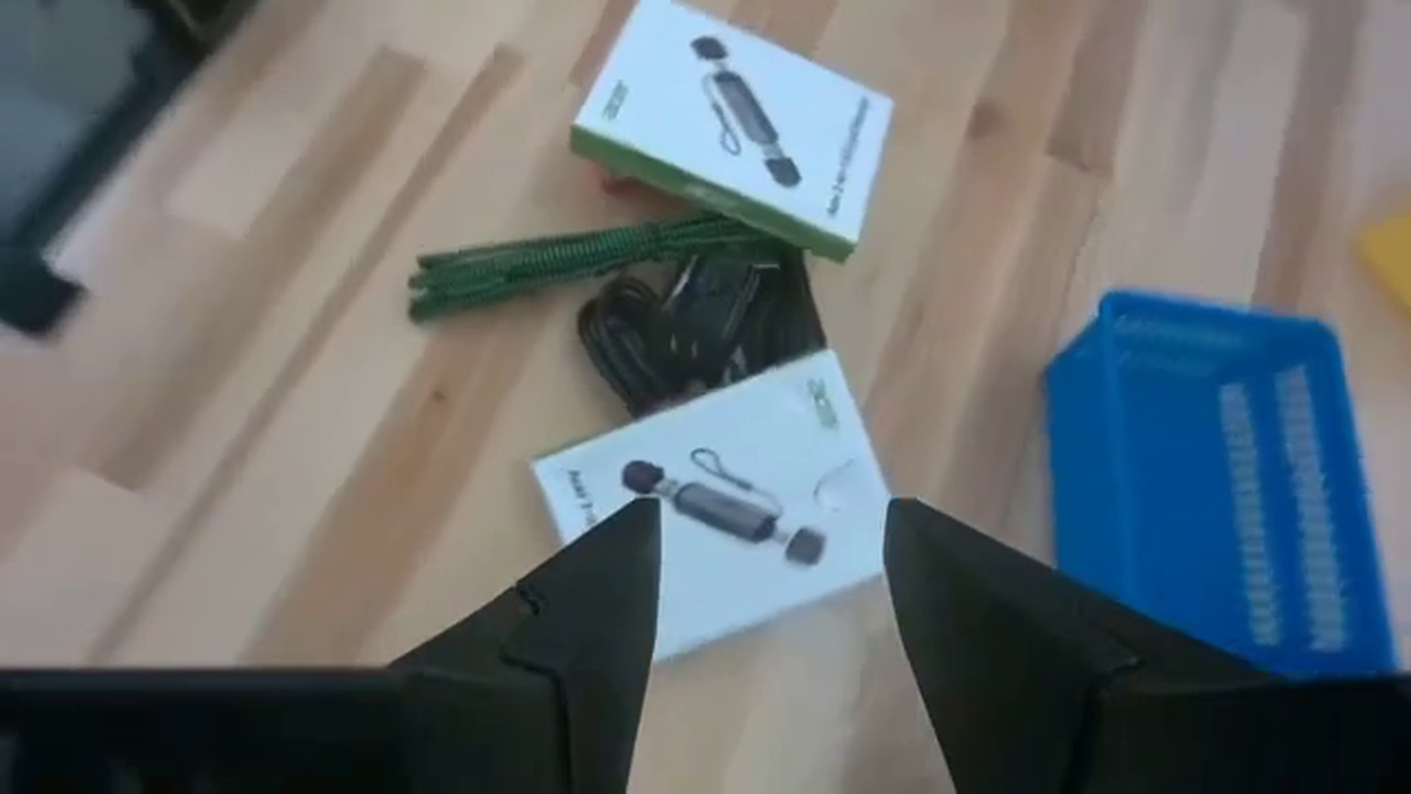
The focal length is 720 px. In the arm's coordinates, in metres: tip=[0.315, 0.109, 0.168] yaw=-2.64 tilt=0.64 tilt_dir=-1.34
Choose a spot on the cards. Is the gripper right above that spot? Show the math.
Cards: at (717, 506)
Where the gripper would land: (644, 563)
Error right in the picture ≈ 0.021 m
Error up in the picture ≈ 0.018 m
Picture right, in the arm's axes = (cos(yaw), sin(yaw)) = (cos(-2.64), sin(-2.64)) = (-0.877, -0.481)
Picture up, in the arm's axes = (-sin(yaw), cos(yaw)) = (0.481, -0.877)
Move = error right × picture right + error up × picture up = 0.021 × (-0.877, -0.481) + 0.018 × (0.481, -0.877) = (-0.010, -0.026) m
New position = tip + move = (0.315, 0.109) + (-0.010, -0.026) = (0.305, 0.083) m
Distance to move = √((-0.010)² + (-0.026)²) = 0.028 m
Lined up (within 0.02 m)? 0.028 ≥ 0.02, so no
